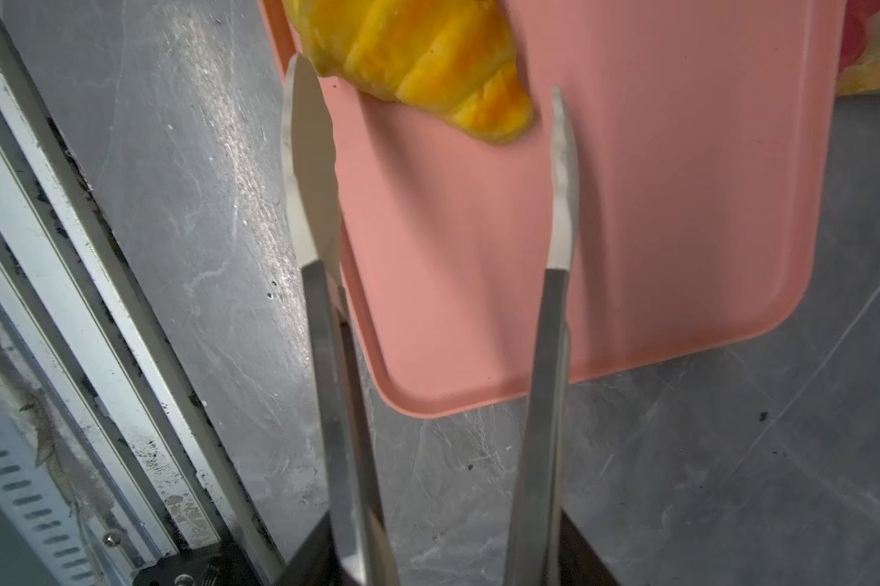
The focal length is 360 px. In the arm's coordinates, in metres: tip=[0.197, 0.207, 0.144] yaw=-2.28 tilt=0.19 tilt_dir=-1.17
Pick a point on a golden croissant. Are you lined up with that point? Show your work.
Golden croissant: at (426, 52)
Spot straight below the gripper: (418, 334)
Gap right in the image ≈ 0.004 m
Gap up in the image ≈ 0.126 m
Image right, in the arm's axes = (cos(yaw), sin(yaw)) = (cos(-2.28), sin(-2.28)) = (-0.651, -0.759)
Image up, in the arm's axes = (-sin(yaw), cos(yaw)) = (0.759, -0.651)
Move = gap right × image right + gap up × image up = 0.004 × (-0.651, -0.759) + 0.126 × (0.759, -0.651) = (0.093, -0.085) m
Target = tip + move = (0.197, 0.207) + (0.093, -0.085) = (0.290, 0.122) m
Distance to move = √(0.093² + (-0.085)²) = 0.126 m
Lined up (within 0.02 m)? 0.126 ≥ 0.02, so no
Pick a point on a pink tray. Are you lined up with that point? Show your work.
Pink tray: at (697, 84)
Spot straight below the gripper: (418, 334)
Gap right in the image ≈ 0.147 m
Gap up in the image ≈ 0.128 m
Image right, in the arm's axes = (cos(yaw), sin(yaw)) = (cos(-2.28), sin(-2.28)) = (-0.651, -0.759)
Image up, in the arm's axes = (-sin(yaw), cos(yaw)) = (0.759, -0.651)
Move = gap right × image right + gap up × image up = 0.147 × (-0.651, -0.759) + 0.128 × (0.759, -0.651) = (0.001, -0.195) m
Target = tip + move = (0.197, 0.207) + (0.001, -0.195) = (0.198, 0.012) m
Distance to move = √(0.001² + (-0.195)²) = 0.195 m
Lined up (within 0.02 m)? 0.195 ≥ 0.02, so no
